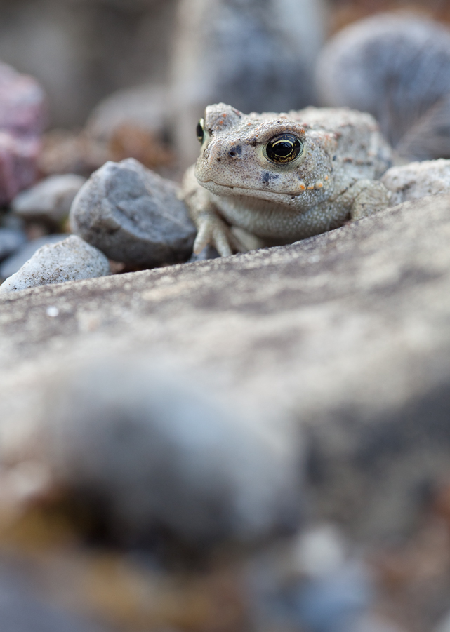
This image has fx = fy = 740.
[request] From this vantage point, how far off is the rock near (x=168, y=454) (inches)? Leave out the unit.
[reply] 4.8
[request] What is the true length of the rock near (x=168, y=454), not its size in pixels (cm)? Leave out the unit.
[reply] 4.5
